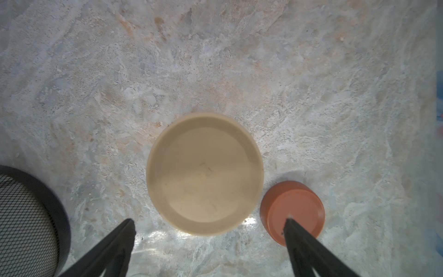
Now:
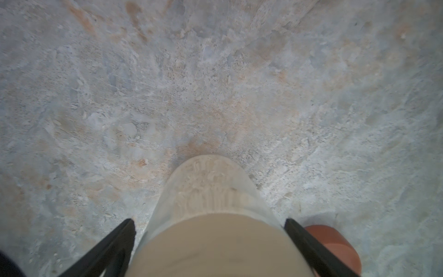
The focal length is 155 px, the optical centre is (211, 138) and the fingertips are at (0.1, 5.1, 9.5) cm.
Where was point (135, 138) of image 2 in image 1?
[154, 106]
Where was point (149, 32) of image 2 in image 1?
[168, 35]
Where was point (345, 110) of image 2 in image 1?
[305, 90]
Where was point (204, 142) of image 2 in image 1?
[203, 110]
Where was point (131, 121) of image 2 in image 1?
[152, 94]
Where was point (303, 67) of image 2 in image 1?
[272, 59]
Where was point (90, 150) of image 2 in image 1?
[123, 114]
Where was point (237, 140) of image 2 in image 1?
[226, 110]
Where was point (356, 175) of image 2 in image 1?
[318, 140]
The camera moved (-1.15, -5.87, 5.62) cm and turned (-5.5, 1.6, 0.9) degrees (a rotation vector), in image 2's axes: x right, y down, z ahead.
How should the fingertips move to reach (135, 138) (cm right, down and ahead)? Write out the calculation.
Match in image 1: (154, 106)
Lens distortion: small
With the camera's turn undone = (154, 106) rotated by (5.5, -1.6, -0.9) degrees = (147, 91)
Disparity in y = 91 - 138 = -47 px
Pixels from centre = 91 - 138 = -47 px
Depth = (focal length · move down - pixels from centre · move ahead) / disparity = (155 · (-5.87) - (-47) · 5.62) / (-47) = (-909.85 - (-264.14)) / (-47) = -645.71 / (-47) = 13.7 cm
Right of the camera = (x - centre x) · depth / focal length = (135 - 211) · 13.7 / 155 = -6.7 cm
Down from the camera = (y - centre y) · depth / focal length = (138 - 138) · 13.7 / 155 = 0.0 cm
From the fingertips = (right, down, depth) - fingertips = (-6.7, 0.0, 13.7) - (0.1, 5.1, 9.5) = (-6.8, -5.1, 4.2) cm
Is that point where the fingertips would close? no
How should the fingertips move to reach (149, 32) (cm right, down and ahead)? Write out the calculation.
Match in image 1: (168, 35)
Lens distortion: small, but non-square pixels can throw off triangulation
Estimated depth ≈ 13.1 cm
Right of the camera ≈ -5.3 cm
Down from the camera ≈ -8.3 cm
From the fingertips = (right, down, depth) - fingertips = (-5.3, -8.3, 13.1) - (0.1, 5.1, 9.5) = (-5.4, -13.4, 3.6) cm
Is that point where the fingertips would close? no
